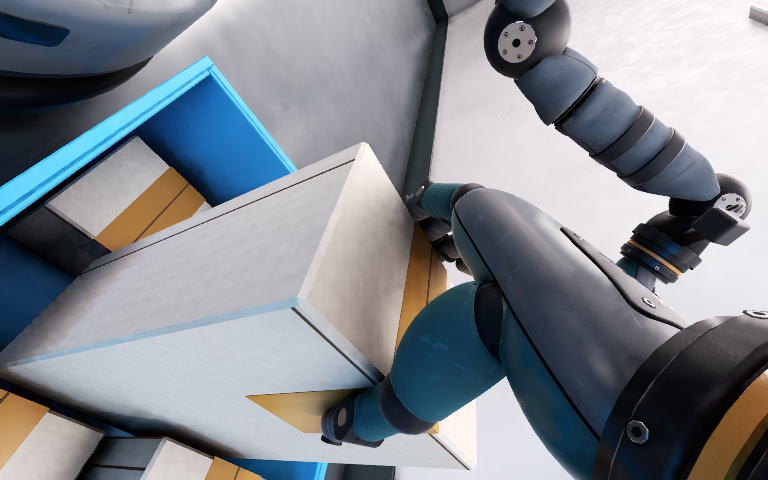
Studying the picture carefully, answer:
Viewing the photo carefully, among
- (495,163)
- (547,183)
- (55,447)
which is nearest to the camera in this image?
(55,447)

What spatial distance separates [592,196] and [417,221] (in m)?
0.721

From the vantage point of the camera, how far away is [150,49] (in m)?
0.305

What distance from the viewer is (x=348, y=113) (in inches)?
38.60

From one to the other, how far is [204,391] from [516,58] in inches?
14.42

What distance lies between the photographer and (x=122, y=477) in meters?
0.216

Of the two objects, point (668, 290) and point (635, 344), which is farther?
point (668, 290)

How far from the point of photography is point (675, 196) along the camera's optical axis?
34.7 centimetres

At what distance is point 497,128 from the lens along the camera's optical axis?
3.849ft

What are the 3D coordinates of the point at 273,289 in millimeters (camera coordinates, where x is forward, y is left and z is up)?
(116, 36, -16)

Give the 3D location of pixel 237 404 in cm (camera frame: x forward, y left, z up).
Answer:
(18.2, 7.6, -8.5)

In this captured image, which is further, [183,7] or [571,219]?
[571,219]

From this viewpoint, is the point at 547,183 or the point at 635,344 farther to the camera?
the point at 547,183

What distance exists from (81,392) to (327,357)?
0.198 metres

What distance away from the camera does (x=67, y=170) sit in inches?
7.81

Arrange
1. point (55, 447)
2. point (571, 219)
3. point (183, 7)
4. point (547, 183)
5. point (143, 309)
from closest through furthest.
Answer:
point (143, 309) → point (55, 447) → point (183, 7) → point (571, 219) → point (547, 183)

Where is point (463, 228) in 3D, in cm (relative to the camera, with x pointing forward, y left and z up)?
(12.0, -2.7, 0.4)

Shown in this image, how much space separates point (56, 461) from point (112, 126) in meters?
0.214

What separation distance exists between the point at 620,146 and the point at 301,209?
33.6 centimetres

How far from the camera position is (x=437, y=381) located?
0.100 metres

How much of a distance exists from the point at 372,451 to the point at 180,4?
0.352m

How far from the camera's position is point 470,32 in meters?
2.098

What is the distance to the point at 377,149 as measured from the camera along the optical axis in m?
1.095
